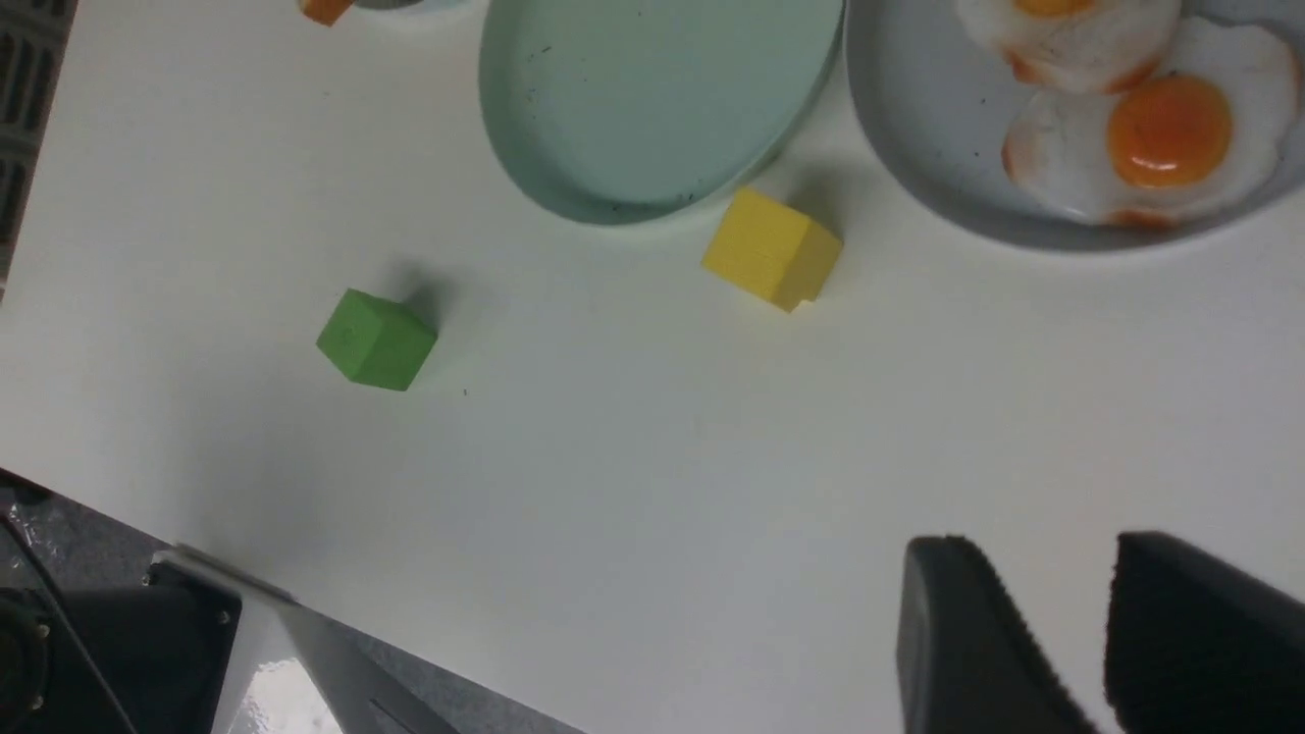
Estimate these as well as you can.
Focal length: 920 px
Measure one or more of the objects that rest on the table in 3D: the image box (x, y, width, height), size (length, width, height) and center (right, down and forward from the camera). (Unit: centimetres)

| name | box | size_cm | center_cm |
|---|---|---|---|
| yellow cube | [702, 188, 140, 124] | [3.6, 3.4, 3.6] | [5.0, -4.2, 35.7] |
| green cube | [317, 289, 119, 102] | [4.0, 3.6, 3.4] | [-13.2, -1.4, 46.3] |

